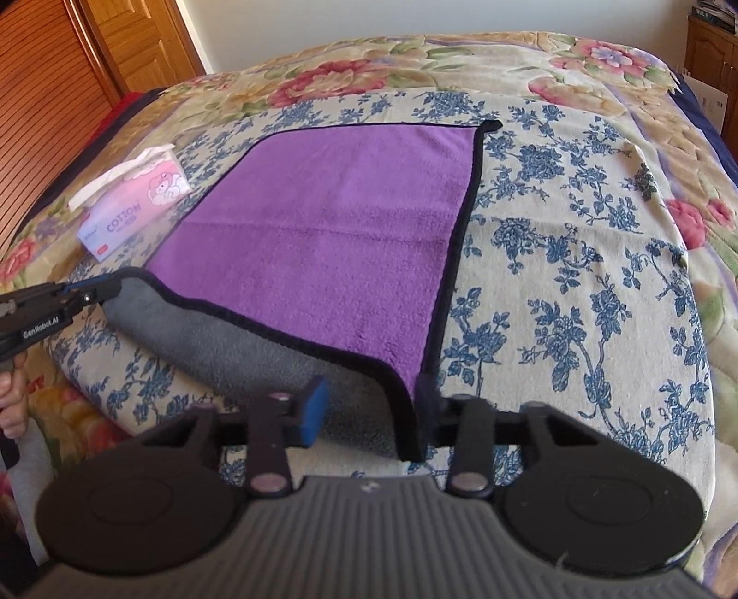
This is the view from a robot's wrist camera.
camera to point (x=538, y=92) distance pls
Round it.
41 cm.
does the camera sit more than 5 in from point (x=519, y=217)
yes
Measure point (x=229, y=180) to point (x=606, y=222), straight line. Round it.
It comes to 39 cm.
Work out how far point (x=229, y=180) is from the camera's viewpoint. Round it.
Maybe 35 cm.
